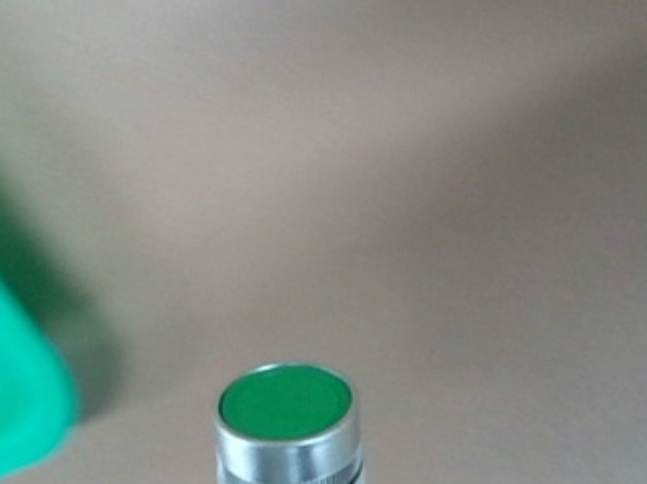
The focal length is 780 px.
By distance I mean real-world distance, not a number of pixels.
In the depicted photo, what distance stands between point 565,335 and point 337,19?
126 millimetres

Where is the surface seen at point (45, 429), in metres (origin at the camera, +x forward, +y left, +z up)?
(0.253, 0.092, -0.062)

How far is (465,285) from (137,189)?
0.109 meters

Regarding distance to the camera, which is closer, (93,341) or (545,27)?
(545,27)

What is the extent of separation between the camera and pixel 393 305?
258 mm

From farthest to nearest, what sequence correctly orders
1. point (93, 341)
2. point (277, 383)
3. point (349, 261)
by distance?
point (93, 341) > point (349, 261) > point (277, 383)

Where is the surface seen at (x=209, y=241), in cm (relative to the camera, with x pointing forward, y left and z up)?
(25.3, 3.7, 0.0)

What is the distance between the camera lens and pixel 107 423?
0.291m

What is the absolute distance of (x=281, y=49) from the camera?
0.223 m

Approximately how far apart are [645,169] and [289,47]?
0.359 feet

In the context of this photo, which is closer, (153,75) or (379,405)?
(153,75)

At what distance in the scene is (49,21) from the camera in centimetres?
22.5

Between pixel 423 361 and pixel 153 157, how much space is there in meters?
0.113

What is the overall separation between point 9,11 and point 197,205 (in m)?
0.076

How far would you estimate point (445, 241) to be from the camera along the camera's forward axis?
0.245 meters

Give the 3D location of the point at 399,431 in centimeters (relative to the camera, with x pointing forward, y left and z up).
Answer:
(28.1, -2.8, -7.0)

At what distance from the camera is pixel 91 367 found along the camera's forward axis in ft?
0.919

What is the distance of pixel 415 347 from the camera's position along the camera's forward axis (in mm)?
264

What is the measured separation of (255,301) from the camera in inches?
10.29

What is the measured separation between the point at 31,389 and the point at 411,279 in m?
0.127

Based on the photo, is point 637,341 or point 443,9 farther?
point 637,341

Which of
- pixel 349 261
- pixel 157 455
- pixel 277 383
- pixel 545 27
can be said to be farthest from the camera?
pixel 157 455

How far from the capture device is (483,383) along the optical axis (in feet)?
0.880
